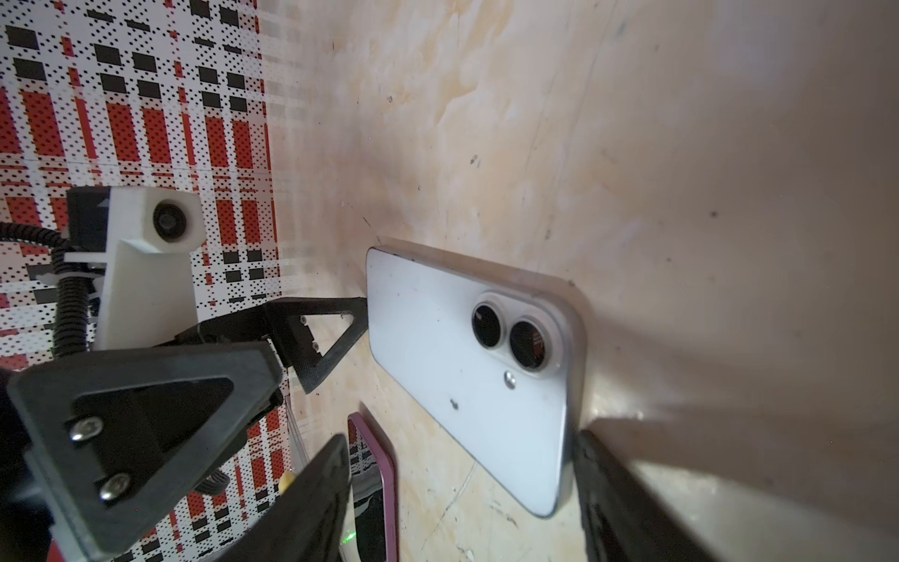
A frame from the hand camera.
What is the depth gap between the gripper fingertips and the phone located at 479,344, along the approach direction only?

Roughly 3.3 cm ahead of the tips.

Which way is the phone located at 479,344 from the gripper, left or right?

Right, judging by the image.

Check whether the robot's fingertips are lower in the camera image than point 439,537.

No.

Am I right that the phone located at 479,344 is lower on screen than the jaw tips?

No.

